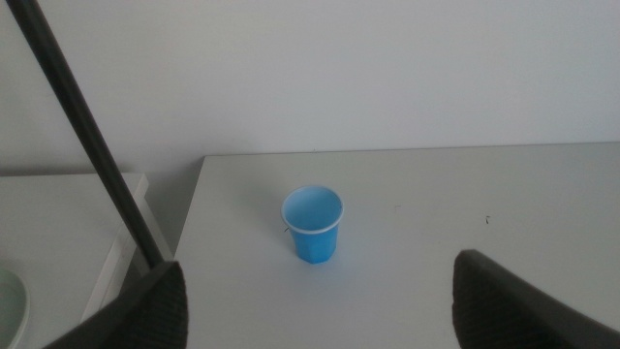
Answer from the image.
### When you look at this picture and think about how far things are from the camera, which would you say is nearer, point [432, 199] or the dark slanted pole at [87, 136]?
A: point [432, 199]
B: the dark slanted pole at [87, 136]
B

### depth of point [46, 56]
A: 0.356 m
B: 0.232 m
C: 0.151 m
A

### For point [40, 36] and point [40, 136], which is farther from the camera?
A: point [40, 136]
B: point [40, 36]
A

